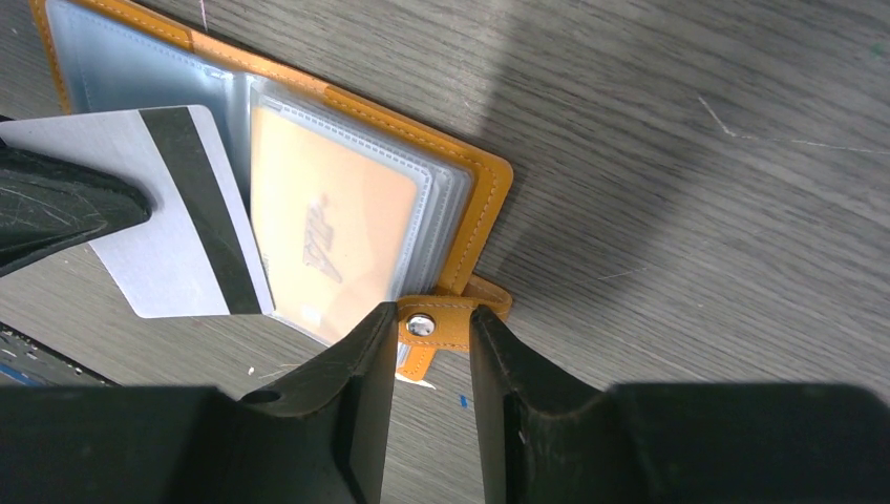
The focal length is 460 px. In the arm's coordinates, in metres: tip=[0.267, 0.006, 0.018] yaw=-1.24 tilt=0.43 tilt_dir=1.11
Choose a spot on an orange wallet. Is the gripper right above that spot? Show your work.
Orange wallet: at (465, 291)
Where the gripper would land: (430, 312)
Error right in the image ≈ 0.010 m
Error up in the image ≈ 0.007 m
Image right, in the arm's axes = (cos(yaw), sin(yaw)) = (cos(-1.24), sin(-1.24)) = (0.325, -0.946)
Image up, in the arm's axes = (-sin(yaw), cos(yaw)) = (0.946, 0.325)
Move = error right * image right + error up * image up = 0.010 * (0.325, -0.946) + 0.007 * (0.946, 0.325) = (0.010, -0.007) m
Target = tip + move = (0.267, 0.006) + (0.010, -0.007) = (0.277, -0.001) m
Distance to move = sqrt(0.010^2 + (-0.007)^2) = 0.012 m
Lined up (within 0.02 m)? 0.012 < 0.02, so yes
